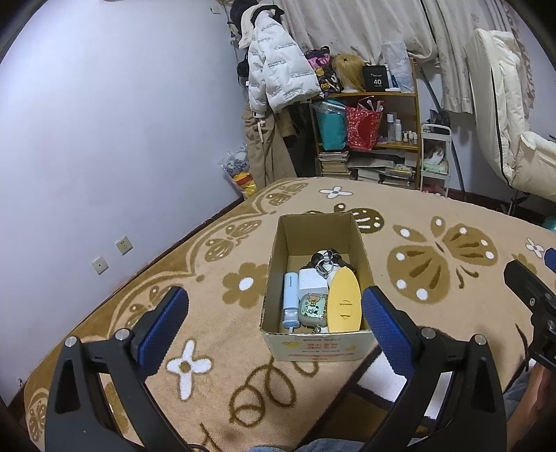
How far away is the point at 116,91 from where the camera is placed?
783mm

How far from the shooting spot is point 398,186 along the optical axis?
3.952ft

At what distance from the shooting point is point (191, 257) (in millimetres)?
555

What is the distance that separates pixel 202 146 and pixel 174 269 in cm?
106.5

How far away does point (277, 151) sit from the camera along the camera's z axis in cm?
138.3

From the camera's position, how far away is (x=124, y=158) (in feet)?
3.144

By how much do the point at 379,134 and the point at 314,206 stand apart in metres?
0.908

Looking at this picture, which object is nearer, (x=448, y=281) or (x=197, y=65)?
(x=448, y=281)

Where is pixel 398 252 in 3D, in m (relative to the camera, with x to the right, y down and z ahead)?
(0.272, 0.057, 0.414)

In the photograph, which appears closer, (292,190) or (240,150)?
(292,190)

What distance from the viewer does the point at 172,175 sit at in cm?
121.8

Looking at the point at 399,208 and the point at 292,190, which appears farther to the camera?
the point at 292,190

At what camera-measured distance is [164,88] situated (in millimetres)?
1011

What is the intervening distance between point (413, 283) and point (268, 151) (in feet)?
4.077

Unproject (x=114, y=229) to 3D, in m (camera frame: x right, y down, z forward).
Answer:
(-0.928, 0.012, 0.990)

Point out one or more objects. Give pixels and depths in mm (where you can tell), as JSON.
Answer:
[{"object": "box", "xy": [314, 277], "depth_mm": 370}, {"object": "fuzzy pile blanket", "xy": [451, 313]}]

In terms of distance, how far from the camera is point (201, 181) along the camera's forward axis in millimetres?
1387

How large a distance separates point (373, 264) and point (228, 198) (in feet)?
4.365
